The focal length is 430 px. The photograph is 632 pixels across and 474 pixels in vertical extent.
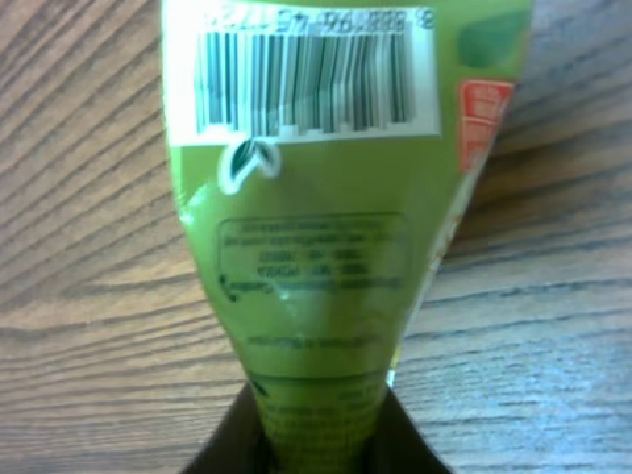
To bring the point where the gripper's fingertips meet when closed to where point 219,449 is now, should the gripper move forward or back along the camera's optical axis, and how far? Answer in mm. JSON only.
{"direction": "back", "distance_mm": 34}

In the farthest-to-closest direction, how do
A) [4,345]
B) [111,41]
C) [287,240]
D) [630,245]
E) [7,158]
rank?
1. [4,345]
2. [7,158]
3. [111,41]
4. [630,245]
5. [287,240]

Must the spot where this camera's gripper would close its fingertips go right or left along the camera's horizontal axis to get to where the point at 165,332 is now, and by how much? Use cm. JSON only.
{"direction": "left", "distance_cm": 5.5}

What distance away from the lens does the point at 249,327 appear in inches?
2.44

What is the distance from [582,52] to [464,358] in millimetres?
81

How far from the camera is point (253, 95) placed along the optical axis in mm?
61

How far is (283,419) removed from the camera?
6.3cm

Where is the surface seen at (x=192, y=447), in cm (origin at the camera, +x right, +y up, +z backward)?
(-4.9, -8.3, -16.8)

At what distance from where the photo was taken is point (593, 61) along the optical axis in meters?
0.091

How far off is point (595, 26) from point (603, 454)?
4.27 inches

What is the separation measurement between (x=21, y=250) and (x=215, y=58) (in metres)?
0.152

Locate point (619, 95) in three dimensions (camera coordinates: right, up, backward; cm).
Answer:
(6.6, 3.1, -9.2)

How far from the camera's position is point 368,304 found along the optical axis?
6.1 cm

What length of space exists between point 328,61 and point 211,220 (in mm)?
28

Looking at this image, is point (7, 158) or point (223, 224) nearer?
point (223, 224)

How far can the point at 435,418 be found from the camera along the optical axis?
5.07 inches

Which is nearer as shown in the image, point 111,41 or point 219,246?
point 219,246

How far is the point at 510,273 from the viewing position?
0.110 m

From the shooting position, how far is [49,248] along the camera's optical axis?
0.163 m

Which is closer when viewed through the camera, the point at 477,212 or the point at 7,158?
the point at 477,212

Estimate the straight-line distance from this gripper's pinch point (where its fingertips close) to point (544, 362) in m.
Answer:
0.064

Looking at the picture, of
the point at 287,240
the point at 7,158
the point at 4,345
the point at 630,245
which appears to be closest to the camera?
the point at 287,240

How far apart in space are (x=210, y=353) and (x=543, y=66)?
132 mm

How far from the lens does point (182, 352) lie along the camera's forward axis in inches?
6.12

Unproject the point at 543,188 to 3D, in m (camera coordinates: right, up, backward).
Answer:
(0.054, 0.012, -0.102)

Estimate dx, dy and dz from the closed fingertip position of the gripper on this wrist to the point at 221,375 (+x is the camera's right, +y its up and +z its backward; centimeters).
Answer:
(-3.3, -1.5, -5.7)
